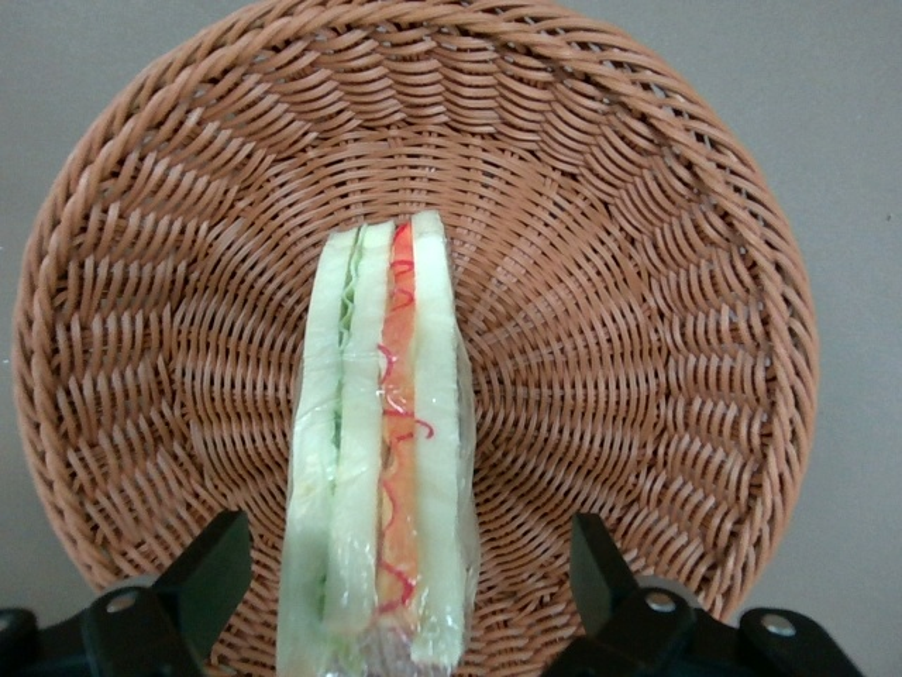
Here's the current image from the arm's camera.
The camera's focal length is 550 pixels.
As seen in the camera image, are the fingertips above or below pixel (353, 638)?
above
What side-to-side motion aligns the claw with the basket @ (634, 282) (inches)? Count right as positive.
3.5
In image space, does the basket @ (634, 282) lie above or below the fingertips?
above
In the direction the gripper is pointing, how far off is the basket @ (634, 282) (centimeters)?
7.6
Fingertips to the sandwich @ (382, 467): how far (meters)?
0.023
